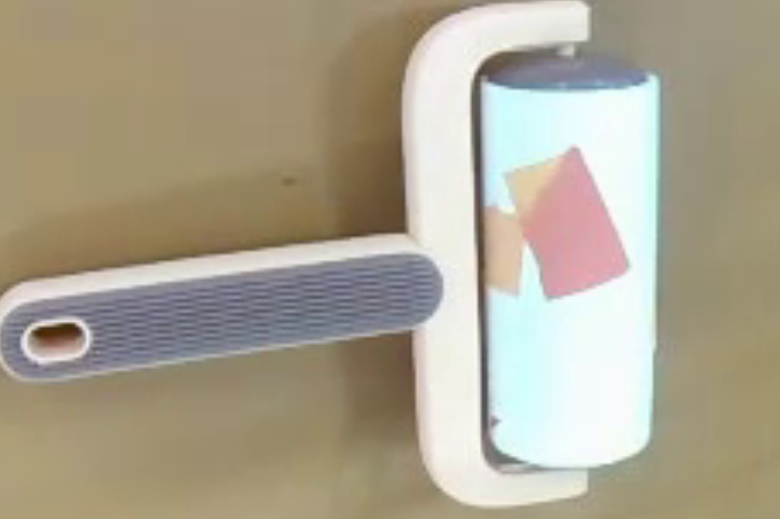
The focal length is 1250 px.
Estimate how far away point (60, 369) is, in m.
0.281
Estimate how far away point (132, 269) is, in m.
0.295
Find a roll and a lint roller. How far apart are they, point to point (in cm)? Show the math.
Roll: pixel (565, 122), depth ≈ 28.4 cm
Lint roller: pixel (520, 269), depth ≈ 30.2 cm
Difference in the image plane ≈ 3.4 cm
Depth difference = 30.2 − 28.4 = 1.8 cm
Straight-line distance = √(difference in the image plane² + depth difference²) = √(3.4² + 1.8²) = 3.8 cm
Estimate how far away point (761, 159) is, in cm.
36.9
